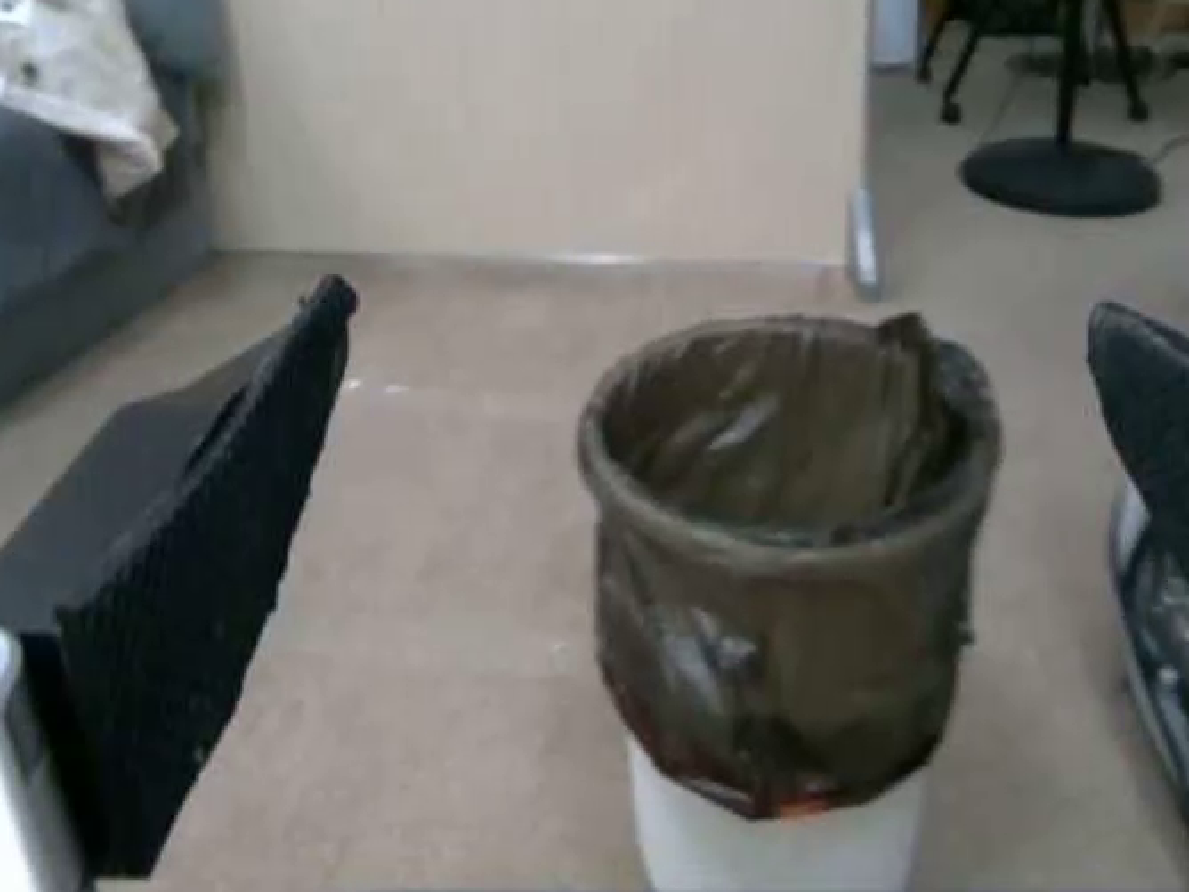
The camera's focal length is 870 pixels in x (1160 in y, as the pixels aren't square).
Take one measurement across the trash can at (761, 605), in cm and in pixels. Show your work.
Physical size ≈ 20.8 cm
Edges: (597, 608), (969, 603)
Size in pixels = √((969 − 597)² + (608 − 603)²) = 372 px
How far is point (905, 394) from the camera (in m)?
0.584
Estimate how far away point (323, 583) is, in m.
0.846
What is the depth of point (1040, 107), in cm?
247.8
